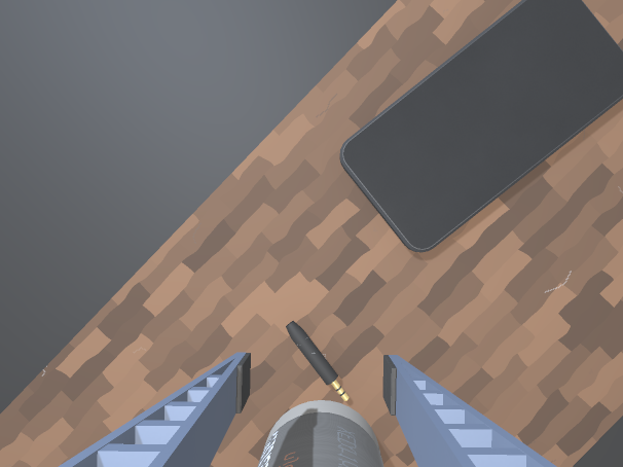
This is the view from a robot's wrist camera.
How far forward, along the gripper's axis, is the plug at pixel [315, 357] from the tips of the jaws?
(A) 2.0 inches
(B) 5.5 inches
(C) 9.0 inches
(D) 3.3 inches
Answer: A
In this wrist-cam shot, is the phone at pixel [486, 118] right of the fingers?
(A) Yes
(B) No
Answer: A
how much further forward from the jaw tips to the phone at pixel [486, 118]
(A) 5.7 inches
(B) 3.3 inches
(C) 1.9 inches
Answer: C
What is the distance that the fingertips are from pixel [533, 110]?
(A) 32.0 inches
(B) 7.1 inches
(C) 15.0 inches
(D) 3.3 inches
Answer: B
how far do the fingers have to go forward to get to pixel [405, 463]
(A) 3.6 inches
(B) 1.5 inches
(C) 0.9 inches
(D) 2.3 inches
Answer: D
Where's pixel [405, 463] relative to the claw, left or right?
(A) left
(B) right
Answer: B
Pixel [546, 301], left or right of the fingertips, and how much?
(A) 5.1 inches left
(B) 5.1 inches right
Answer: B
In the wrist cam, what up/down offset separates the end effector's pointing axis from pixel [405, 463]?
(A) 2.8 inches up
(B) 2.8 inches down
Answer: B
